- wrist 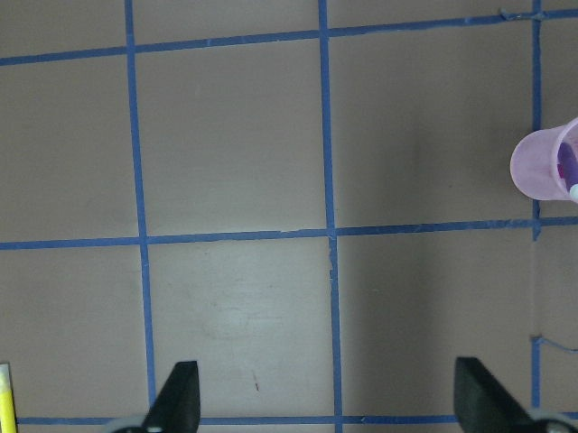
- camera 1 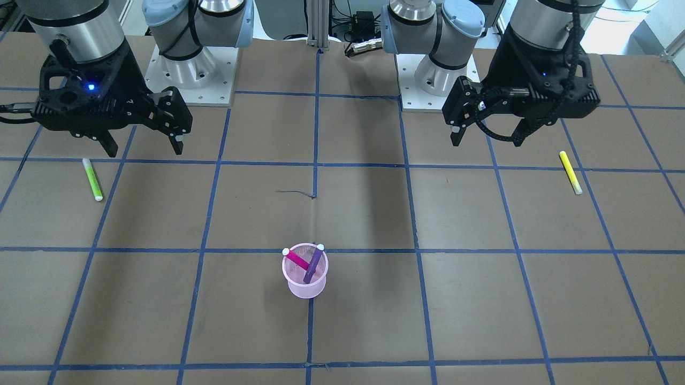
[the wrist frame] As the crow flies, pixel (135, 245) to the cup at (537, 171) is 47.5 centimeters.
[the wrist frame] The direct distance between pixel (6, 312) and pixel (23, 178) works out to 18.3 centimeters.
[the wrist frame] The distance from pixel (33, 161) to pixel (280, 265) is 34.9 centimeters.
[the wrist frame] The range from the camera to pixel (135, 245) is 53.9 centimeters.
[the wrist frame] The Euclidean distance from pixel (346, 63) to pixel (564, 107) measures 25.8 centimeters.
